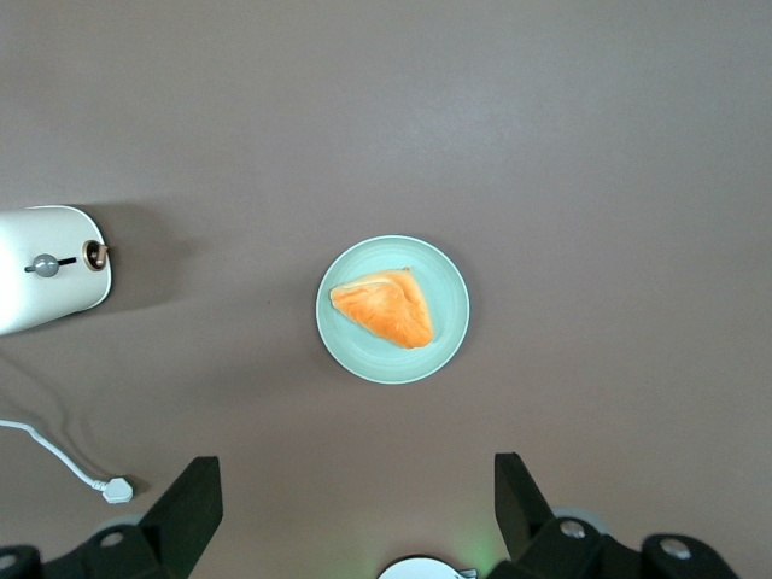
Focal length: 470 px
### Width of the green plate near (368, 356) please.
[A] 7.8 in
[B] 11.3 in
[A] 7.8 in

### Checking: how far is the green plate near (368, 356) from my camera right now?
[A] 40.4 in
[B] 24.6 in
[B] 24.6 in

